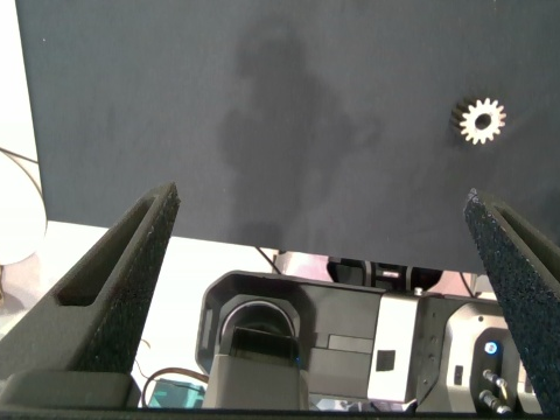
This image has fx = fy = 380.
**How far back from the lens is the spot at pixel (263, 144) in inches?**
Roughly 15.0 inches.

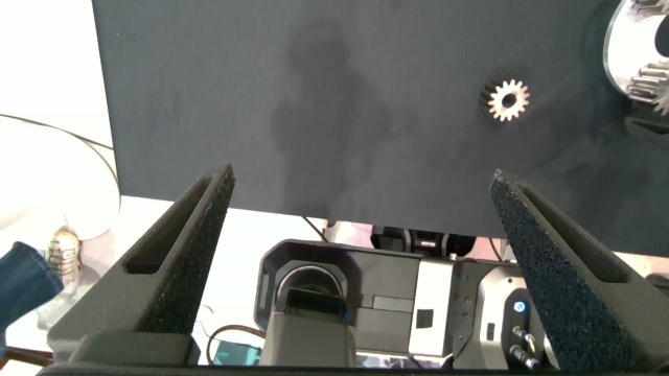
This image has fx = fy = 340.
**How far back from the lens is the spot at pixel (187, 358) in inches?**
Roughly 2.5 inches.

